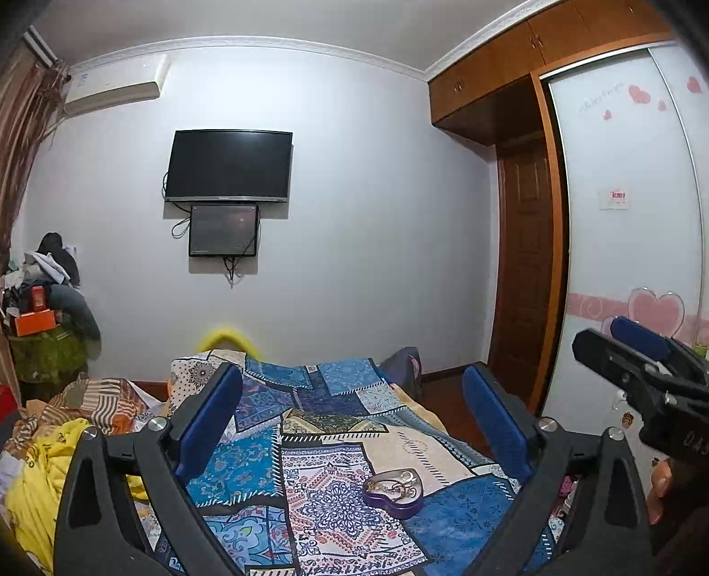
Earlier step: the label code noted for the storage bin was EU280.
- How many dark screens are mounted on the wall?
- two
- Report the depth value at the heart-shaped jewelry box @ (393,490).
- 0.368 m
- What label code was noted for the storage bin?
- EU280
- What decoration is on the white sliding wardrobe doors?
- They are decorated with pink hearts and a pink band.
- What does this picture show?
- A bedroom with a bed under a patterned cover, piles of clothes to the left, a wardrobe to the right, and black and blue grippers in the foreground.
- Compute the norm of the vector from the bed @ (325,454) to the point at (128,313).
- 1.544 m
